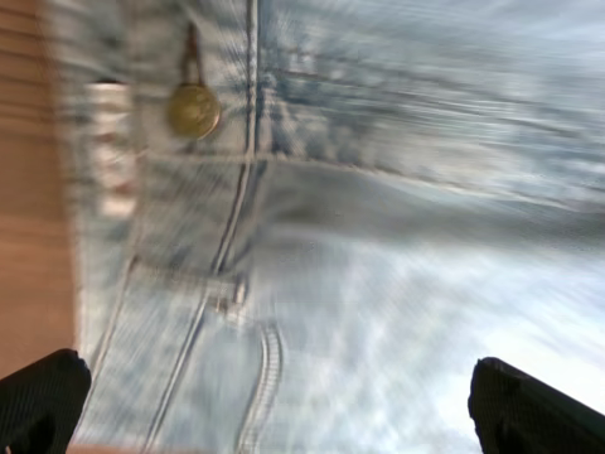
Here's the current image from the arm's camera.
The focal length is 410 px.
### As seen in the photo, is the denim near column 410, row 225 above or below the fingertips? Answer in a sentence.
The denim near column 410, row 225 appears above the fingertips in the photo.

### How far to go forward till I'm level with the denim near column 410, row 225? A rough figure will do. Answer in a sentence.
The along-axis distance from the fingertips to the denim near column 410, row 225 works out to 0.09 m.

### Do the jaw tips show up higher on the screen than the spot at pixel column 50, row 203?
No.

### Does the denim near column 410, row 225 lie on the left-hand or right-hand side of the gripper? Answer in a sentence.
With the gripper as reference, the denim near column 410, row 225 sits to the right.

